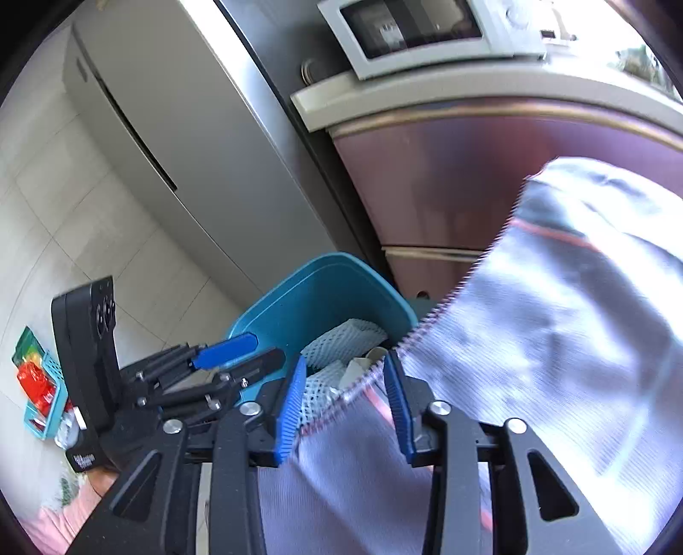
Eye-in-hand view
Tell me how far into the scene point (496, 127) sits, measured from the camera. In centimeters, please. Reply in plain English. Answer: The distance from the camera to point (496, 127) is 28.2 centimeters.
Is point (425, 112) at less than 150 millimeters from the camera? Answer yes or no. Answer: No.
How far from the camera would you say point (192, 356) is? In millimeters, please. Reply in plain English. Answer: The distance from the camera to point (192, 356) is 183 millimeters.
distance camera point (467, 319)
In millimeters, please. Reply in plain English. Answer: From the lens, point (467, 319) is about 126 millimeters away.
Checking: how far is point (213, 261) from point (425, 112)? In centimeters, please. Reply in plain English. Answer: The vector from point (213, 261) to point (425, 112) has a length of 98.6 centimeters.
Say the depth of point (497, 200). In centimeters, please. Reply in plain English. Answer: Relative to the camera, point (497, 200) sits at a depth of 38.7 centimeters.
